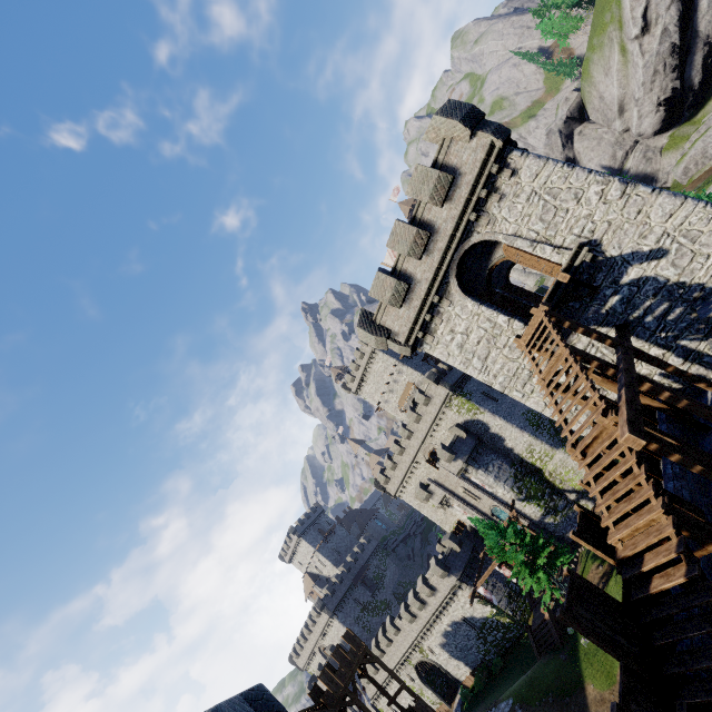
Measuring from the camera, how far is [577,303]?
15.0 metres

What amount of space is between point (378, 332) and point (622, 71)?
224 feet

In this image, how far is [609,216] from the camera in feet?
45.5

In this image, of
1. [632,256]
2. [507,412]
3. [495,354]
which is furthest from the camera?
[507,412]

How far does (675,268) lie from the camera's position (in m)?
13.2

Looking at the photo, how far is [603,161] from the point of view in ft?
215

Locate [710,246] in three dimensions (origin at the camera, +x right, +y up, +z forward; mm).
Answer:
(12597, 3896, 12656)

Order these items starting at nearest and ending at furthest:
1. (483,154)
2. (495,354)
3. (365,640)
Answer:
(483,154), (495,354), (365,640)

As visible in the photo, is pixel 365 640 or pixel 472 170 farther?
pixel 365 640

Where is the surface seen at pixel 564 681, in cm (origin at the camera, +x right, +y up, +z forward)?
(1539, -2401, 2627)

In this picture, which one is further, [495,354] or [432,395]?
[432,395]

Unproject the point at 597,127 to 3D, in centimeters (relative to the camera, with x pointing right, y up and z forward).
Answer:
(4380, 4138, 6444)

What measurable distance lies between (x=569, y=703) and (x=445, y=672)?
94.8 feet

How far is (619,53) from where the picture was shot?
5328 centimetres

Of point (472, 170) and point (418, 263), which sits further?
point (418, 263)

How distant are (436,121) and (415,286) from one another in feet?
23.2

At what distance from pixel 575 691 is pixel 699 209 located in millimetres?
31528

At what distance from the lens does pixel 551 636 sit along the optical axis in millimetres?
30812

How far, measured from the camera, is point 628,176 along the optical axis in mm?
62875

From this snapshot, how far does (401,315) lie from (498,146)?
838 centimetres

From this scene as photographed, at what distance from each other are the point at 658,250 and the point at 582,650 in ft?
98.4

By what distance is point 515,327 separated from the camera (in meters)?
16.2

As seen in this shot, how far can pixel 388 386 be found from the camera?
208 feet
